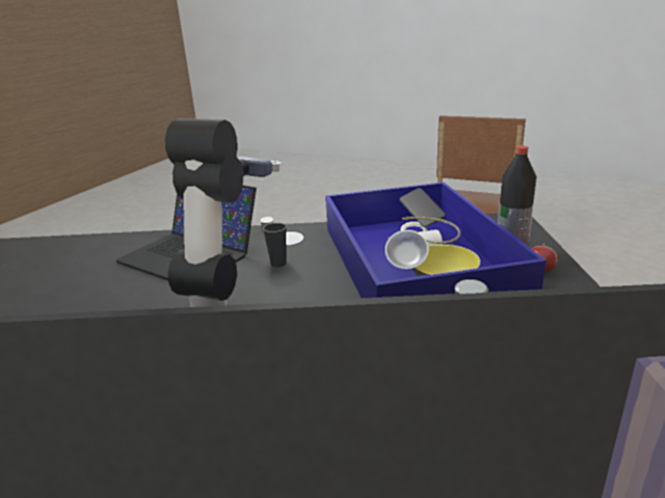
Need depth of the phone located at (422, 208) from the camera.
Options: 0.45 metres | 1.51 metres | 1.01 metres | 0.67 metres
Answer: 1.51 metres
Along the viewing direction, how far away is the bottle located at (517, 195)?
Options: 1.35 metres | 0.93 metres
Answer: 1.35 metres
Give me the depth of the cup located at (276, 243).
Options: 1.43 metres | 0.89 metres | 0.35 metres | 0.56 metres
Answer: 1.43 metres
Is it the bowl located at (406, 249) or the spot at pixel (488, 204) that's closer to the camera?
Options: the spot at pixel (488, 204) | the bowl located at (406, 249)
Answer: the bowl located at (406, 249)
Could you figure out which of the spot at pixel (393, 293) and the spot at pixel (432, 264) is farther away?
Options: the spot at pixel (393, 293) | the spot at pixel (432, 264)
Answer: the spot at pixel (432, 264)
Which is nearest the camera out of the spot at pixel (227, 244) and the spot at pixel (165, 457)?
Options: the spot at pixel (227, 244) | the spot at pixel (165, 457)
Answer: the spot at pixel (165, 457)
